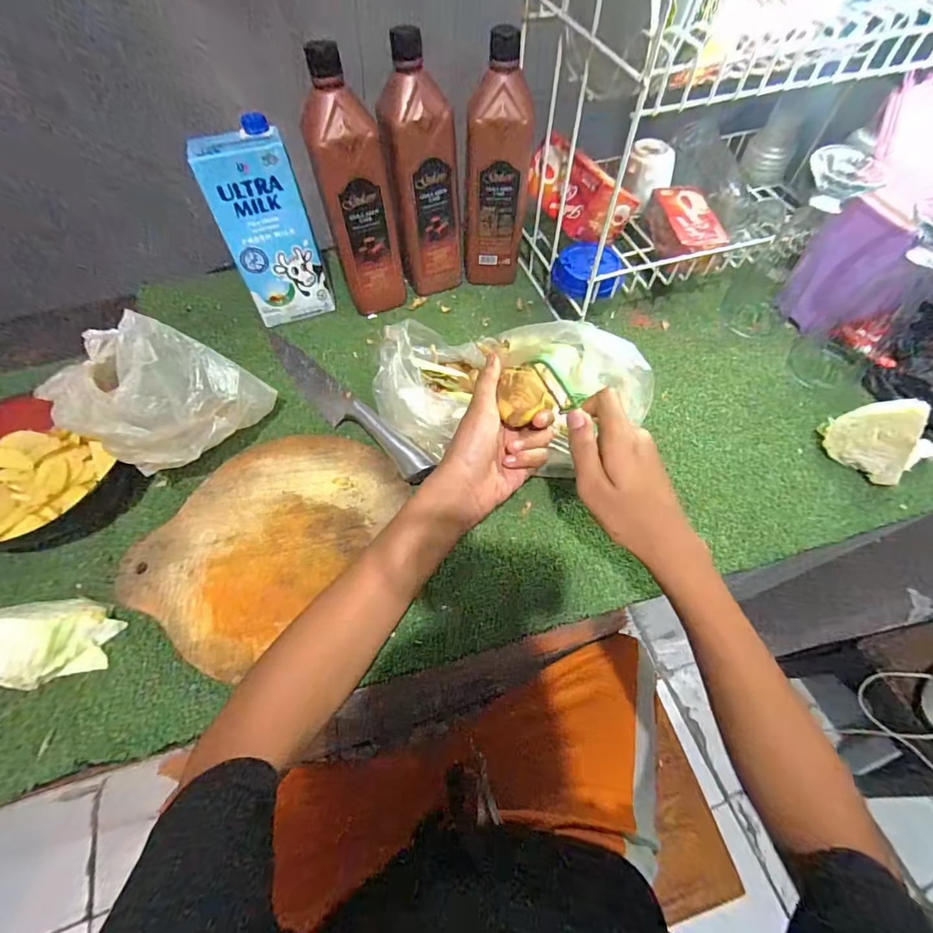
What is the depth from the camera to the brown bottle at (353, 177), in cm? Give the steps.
Edge pixels: (311, 39), (390, 310)
Real size across the view ≈ 31.5 cm
Size in the image = √((390 - 311)² + (310 - 39)²) = 282 px
Focal length ≈ 450 px
Distance from the camera = focal length · real size / size in the image = 450 · 31.5 / 282 = 50.3 cm
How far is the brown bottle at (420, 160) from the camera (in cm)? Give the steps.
Edge pixels: (397, 25), (447, 291)
Real size across the view ≈ 31.7 cm
Size in the image = √((447 - 397)² + (291 - 25)²) = 271 px
Distance from the camera = focal length · real size / size in the image = 450 · 31.7 / 271 = 52.6 cm
